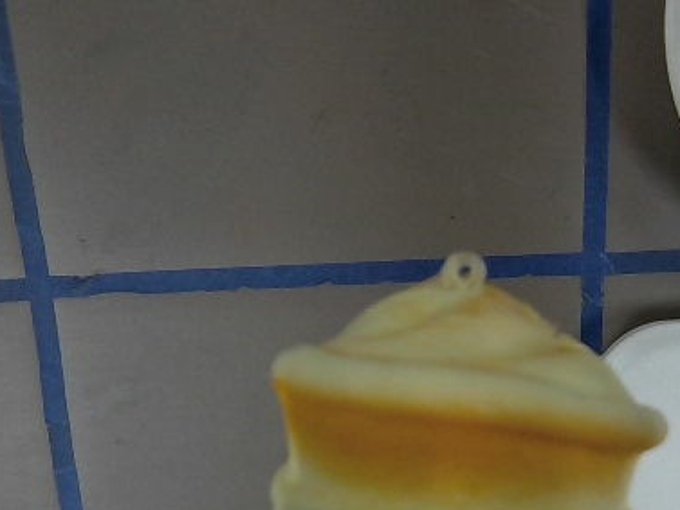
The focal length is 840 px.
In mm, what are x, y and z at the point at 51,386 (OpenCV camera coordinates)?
(-128, 58, 375)

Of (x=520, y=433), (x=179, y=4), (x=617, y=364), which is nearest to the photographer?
(x=520, y=433)

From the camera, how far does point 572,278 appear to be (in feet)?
1.186

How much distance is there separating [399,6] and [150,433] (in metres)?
0.213

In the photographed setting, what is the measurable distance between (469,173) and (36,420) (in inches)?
8.67

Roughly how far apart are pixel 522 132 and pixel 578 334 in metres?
0.093

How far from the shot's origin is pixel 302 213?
358 millimetres

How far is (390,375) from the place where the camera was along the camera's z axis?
116mm

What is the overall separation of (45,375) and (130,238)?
74 mm

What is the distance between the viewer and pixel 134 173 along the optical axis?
356mm

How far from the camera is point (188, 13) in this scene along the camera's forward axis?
343mm

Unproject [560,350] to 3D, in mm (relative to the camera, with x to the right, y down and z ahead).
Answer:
(35, 15, 132)

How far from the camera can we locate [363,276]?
0.363 m

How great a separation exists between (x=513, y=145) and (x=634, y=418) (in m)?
0.237

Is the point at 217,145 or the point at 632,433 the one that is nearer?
the point at 632,433

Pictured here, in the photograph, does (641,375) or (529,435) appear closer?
(529,435)

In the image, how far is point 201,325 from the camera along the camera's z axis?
36.8cm

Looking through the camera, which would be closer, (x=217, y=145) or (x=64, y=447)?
(x=217, y=145)

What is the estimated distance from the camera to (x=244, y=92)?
1.143 ft

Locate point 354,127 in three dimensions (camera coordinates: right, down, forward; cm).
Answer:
(0.6, -5.2, 35.0)

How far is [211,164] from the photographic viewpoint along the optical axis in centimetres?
35.4

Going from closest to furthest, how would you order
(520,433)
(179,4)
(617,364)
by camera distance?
(520,433)
(179,4)
(617,364)

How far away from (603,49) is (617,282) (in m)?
0.098
